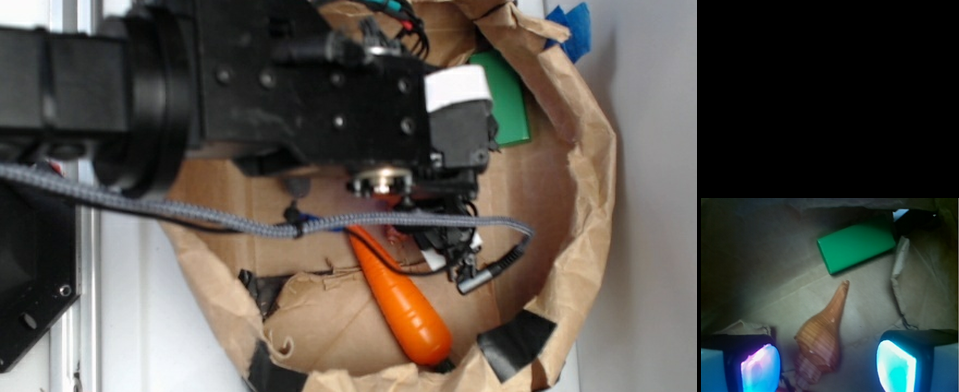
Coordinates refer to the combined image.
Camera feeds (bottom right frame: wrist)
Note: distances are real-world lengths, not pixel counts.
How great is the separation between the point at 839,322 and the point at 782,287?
57 mm

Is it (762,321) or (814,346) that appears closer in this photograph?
(814,346)

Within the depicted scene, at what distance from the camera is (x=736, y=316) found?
4.42 inches

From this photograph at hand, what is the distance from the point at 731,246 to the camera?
8.6cm

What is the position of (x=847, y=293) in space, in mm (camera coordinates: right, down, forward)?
(20, -3, 113)

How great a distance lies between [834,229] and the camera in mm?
107

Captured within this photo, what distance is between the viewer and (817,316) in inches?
3.80

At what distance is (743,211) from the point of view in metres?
0.072

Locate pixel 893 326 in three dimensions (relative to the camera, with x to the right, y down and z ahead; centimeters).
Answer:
(5.6, 2.3, 10.4)

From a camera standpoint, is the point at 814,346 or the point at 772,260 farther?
the point at 772,260

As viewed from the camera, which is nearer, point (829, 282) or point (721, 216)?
point (721, 216)

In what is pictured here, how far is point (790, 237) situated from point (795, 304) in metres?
0.054

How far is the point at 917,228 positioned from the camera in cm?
10.6

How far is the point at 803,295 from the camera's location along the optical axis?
0.115 m

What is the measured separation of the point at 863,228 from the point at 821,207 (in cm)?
4.0

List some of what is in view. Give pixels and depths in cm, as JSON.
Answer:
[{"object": "shell", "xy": [820, 335], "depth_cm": 8.4}, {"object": "green block", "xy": [856, 243], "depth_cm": 10.7}]

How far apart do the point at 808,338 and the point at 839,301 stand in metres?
0.038

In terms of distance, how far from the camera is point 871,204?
7.7 cm
